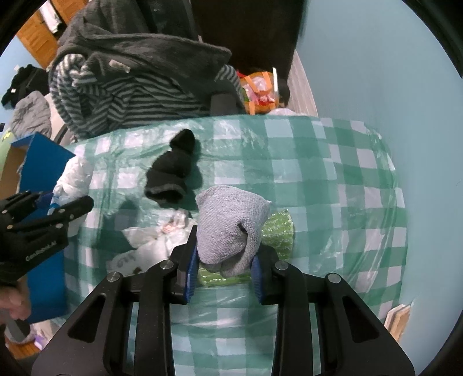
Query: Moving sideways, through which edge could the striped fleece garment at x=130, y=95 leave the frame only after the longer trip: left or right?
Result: right
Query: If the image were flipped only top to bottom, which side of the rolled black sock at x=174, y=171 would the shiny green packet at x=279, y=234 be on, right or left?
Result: right
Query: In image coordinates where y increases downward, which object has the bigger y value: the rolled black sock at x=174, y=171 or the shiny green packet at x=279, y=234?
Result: the shiny green packet
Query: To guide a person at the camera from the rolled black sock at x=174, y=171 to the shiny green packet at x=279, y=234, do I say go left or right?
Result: right
